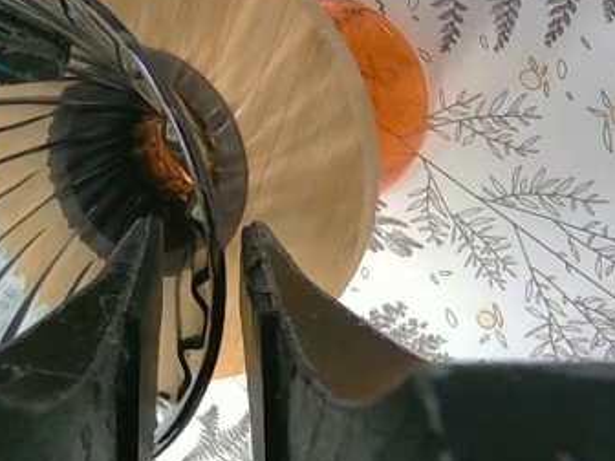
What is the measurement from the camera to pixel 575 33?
0.27 meters

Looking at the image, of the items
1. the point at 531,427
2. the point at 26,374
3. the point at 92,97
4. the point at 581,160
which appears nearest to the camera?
the point at 531,427

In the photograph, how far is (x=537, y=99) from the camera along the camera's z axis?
278 mm

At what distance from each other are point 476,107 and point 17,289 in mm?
187

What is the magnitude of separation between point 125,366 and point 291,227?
0.10m

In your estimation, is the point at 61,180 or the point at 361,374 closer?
the point at 361,374

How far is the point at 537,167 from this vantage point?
11.27 inches

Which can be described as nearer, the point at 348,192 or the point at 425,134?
the point at 348,192

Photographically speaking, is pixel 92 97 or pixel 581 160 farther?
pixel 581 160

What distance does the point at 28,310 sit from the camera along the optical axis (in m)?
0.18

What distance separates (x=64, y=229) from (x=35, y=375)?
0.415ft

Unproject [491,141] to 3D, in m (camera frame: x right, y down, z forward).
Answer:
(0.071, -0.035, 0.289)

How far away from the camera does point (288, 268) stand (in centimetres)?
11.6

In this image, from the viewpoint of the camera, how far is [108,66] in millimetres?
168

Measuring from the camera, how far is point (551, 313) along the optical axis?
301mm

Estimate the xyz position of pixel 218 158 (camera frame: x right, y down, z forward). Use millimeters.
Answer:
(-22, -18, 172)

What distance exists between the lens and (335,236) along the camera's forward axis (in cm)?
17.0

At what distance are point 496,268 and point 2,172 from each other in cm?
20.0

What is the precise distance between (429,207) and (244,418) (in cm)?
14.9

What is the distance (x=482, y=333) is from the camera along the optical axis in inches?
12.37

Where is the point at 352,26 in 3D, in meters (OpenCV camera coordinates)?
(0.018, -0.084, 0.294)

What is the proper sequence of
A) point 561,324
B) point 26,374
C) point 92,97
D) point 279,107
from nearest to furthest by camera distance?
point 26,374 → point 279,107 → point 92,97 → point 561,324
